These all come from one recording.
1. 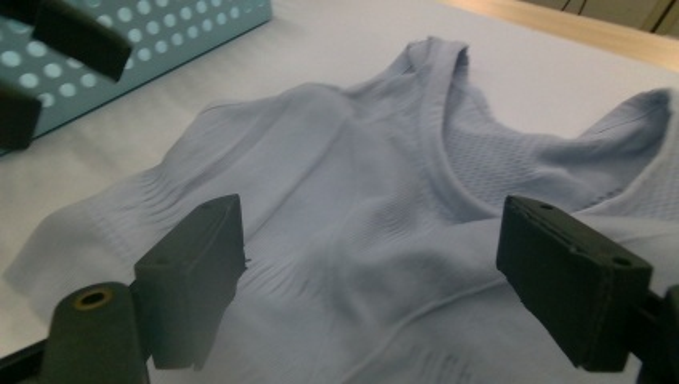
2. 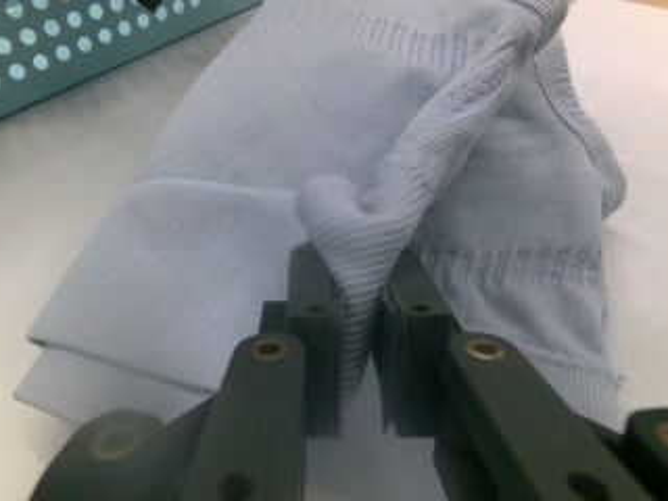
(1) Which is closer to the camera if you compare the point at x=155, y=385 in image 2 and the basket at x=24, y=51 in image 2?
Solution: The closer one is the point at x=155, y=385 in image 2.
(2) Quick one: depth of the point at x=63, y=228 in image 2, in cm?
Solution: Roughly 20.2 cm from the viewpoint.
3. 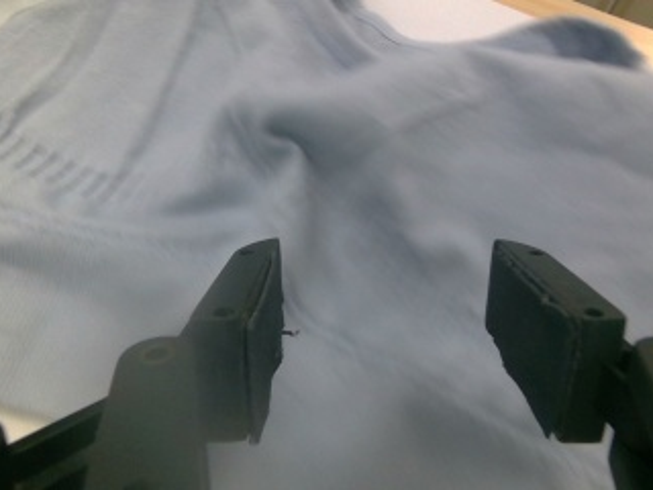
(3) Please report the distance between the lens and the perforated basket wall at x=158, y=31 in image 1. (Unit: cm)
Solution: It's 27.0 cm away.
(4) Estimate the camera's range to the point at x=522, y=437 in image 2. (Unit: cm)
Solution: Looks like 5.4 cm.
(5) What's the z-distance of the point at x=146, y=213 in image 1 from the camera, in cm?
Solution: It's about 16.0 cm away.
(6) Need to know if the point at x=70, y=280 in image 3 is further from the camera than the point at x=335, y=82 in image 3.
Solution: No
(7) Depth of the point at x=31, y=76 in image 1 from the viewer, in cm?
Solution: Depth: 22.5 cm.
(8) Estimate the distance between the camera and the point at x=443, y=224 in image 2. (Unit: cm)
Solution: Its depth is about 15.7 cm.
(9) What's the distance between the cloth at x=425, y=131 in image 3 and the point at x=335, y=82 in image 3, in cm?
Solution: About 5.3 cm, straight-line.
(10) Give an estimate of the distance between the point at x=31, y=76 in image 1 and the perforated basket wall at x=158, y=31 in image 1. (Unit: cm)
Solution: approx 9.0 cm
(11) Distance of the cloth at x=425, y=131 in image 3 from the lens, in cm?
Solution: 20.7 cm from the camera.
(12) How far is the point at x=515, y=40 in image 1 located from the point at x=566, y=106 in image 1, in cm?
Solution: The distance is about 9.1 cm.
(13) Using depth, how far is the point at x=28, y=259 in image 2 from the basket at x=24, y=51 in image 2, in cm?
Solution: 14.8 cm or so.
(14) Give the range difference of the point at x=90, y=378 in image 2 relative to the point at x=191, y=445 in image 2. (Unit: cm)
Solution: 5.6 cm more distance.
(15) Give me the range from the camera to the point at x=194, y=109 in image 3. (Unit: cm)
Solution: The camera is 21.5 cm from the point at x=194, y=109 in image 3.
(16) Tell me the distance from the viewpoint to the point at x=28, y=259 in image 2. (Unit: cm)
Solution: About 19.0 cm from the camera.
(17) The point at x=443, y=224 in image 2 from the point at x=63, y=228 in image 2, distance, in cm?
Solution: 16.8 cm or so.
